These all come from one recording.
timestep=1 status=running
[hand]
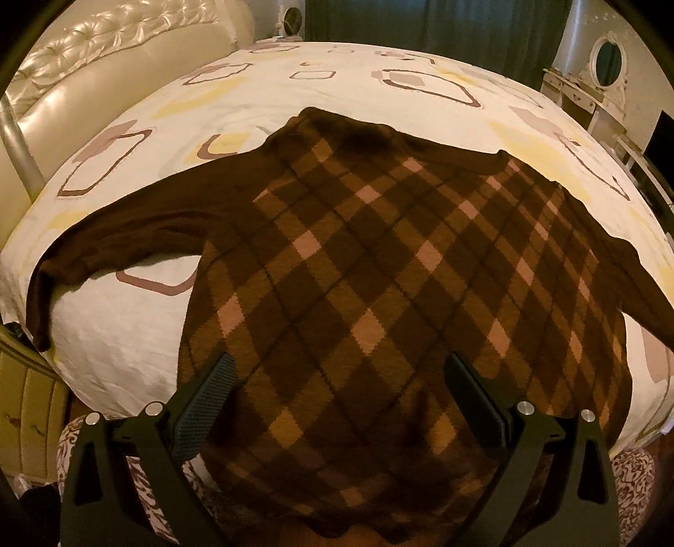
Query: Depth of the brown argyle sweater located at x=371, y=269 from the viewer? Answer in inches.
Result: 6.5 inches
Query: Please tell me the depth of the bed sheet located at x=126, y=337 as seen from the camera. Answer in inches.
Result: 5.6 inches
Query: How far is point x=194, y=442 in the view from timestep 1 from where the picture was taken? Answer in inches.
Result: 2.5 inches
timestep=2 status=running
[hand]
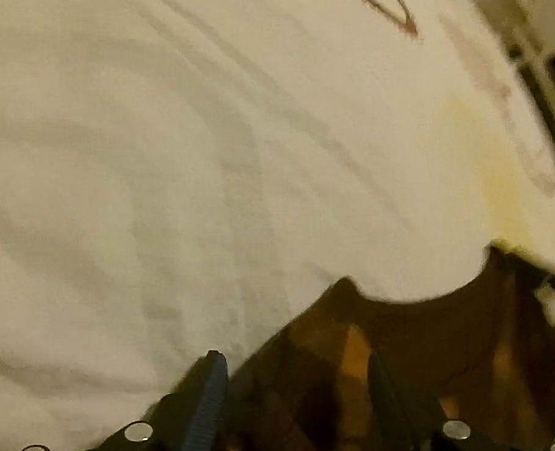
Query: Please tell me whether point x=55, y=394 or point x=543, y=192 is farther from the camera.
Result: Point x=543, y=192
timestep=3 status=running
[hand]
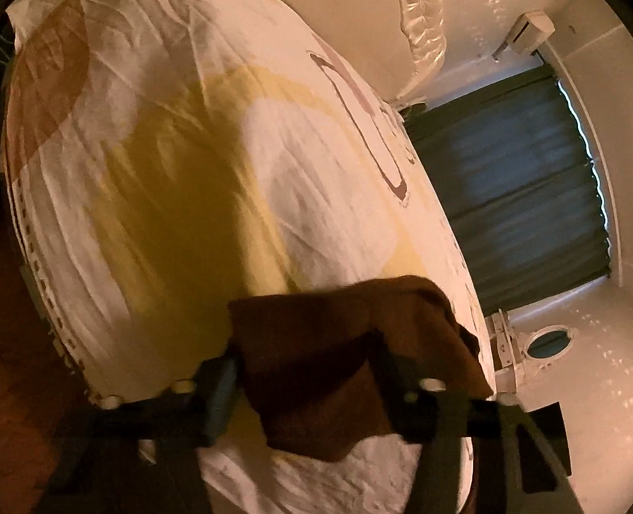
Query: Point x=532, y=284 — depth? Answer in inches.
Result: 100.1 inches
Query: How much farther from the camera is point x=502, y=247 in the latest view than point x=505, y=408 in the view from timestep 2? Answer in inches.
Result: 92.7 inches
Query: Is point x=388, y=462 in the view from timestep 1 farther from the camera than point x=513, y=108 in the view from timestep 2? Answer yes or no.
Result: No
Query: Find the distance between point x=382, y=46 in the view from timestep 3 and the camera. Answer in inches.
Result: 25.9 inches
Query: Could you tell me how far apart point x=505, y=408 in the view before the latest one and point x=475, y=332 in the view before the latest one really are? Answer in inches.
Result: 2.9 inches
